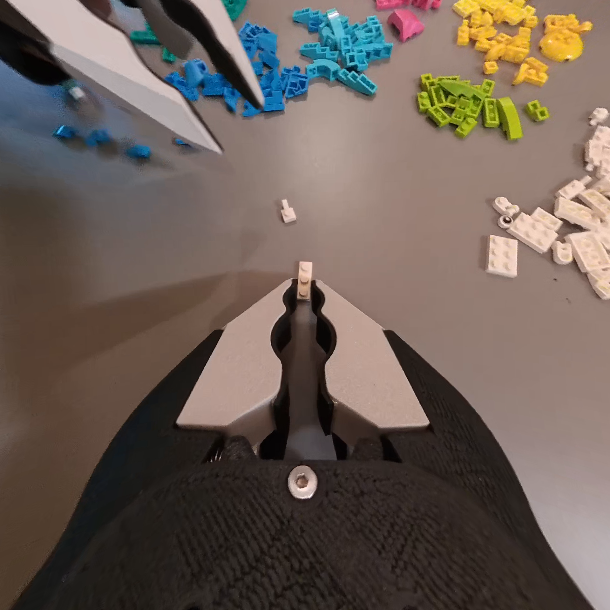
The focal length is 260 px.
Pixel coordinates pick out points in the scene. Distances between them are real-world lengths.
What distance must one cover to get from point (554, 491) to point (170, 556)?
0.17 meters

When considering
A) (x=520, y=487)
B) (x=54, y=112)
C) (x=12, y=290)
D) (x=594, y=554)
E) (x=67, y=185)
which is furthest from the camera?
(x=54, y=112)

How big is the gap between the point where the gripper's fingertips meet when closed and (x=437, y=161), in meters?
0.13

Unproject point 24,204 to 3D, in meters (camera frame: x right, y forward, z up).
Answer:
(-0.196, 0.178, 0.070)

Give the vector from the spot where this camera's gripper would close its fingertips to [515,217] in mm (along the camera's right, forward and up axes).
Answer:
(137, 13, 43)

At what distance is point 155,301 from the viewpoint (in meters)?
0.16

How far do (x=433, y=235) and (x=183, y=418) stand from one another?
0.17m

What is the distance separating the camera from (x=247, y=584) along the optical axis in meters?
0.04

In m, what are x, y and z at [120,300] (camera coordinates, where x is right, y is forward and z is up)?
(-0.112, 0.156, 0.003)

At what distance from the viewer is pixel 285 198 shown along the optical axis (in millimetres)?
175

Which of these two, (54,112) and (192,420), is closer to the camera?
(192,420)

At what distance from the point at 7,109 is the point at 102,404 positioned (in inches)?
10.07

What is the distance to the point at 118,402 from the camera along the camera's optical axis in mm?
139

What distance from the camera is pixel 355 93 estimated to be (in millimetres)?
201

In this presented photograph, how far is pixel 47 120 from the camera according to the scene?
0.20m

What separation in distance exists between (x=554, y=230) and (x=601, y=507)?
0.15 meters

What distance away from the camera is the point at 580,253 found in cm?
15.2

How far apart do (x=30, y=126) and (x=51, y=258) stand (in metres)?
0.12

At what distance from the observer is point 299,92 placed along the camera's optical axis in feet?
0.65

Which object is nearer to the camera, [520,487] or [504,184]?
[520,487]

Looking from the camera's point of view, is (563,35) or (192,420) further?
(563,35)

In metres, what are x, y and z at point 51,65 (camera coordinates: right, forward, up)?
(-0.119, 0.120, 0.112)

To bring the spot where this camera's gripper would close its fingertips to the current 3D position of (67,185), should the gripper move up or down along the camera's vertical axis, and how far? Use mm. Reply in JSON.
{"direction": "up", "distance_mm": 72}

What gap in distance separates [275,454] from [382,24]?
0.34 m

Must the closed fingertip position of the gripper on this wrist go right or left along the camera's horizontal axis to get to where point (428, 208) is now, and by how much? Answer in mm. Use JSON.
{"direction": "right", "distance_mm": 82}

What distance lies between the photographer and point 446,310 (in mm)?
150

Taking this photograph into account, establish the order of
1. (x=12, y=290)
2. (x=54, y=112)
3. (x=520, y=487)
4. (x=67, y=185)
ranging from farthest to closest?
(x=54, y=112) → (x=67, y=185) → (x=12, y=290) → (x=520, y=487)
